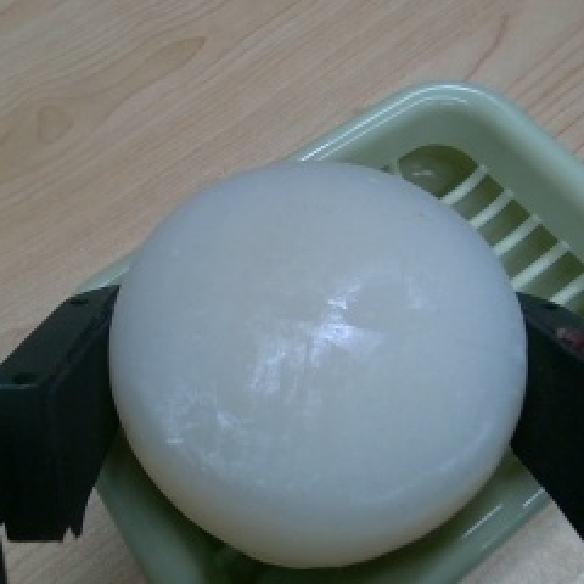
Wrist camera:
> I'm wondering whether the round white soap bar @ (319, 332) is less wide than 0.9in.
nope
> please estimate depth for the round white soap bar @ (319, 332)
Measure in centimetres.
7
